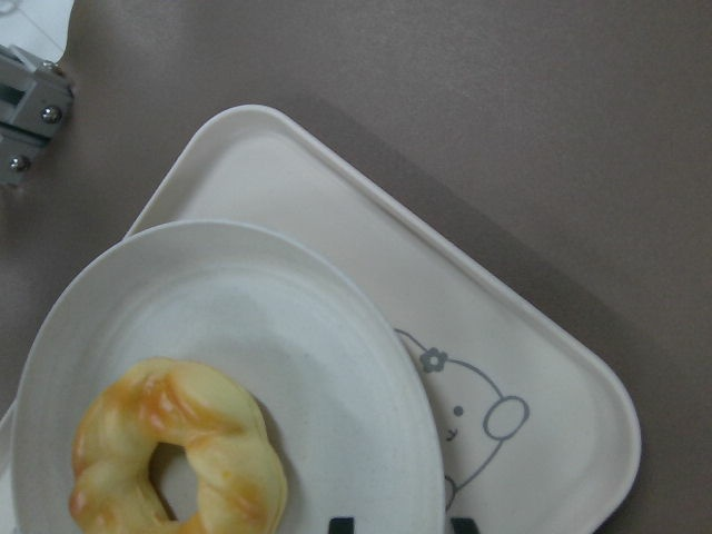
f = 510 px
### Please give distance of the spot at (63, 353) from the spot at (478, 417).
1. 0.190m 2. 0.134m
1.

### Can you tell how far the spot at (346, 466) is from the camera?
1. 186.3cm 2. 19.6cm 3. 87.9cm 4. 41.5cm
2.

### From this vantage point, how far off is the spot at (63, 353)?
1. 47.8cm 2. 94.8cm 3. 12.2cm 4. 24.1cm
4.

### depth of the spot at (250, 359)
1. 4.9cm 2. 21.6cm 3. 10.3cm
2.

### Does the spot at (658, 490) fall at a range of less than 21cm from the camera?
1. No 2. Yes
2.

